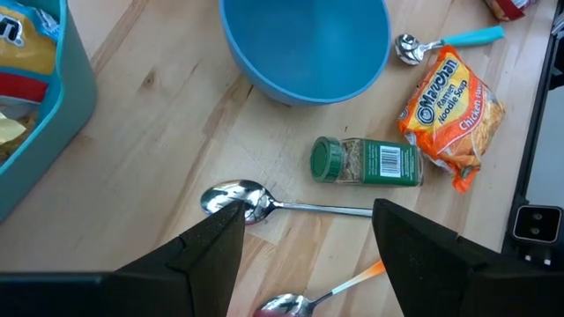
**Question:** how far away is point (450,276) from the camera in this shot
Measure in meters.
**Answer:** Maybe 0.064 m.

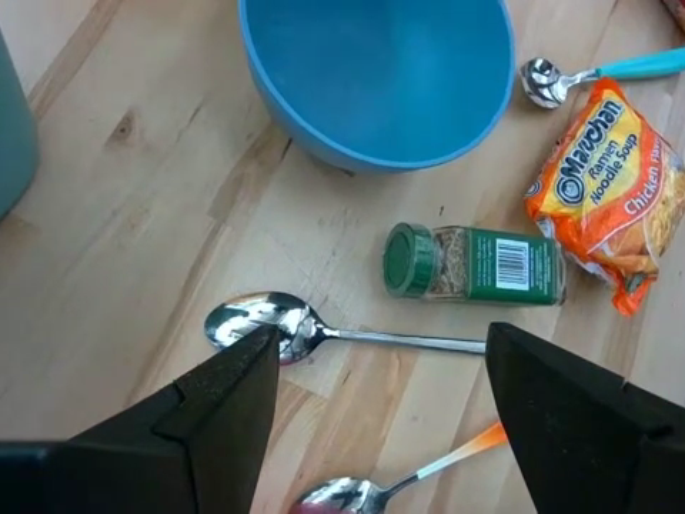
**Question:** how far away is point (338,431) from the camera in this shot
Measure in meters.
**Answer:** Maybe 0.269 m.

